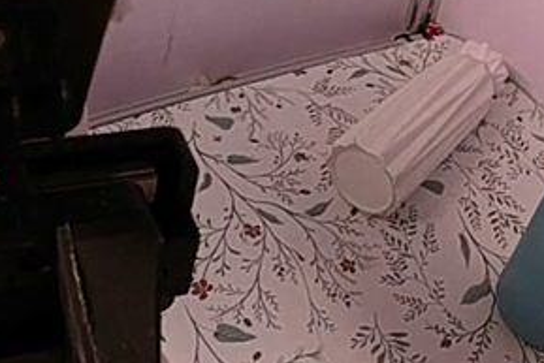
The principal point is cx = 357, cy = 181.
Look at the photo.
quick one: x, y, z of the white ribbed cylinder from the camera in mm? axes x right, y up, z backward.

(52, 46, -571)

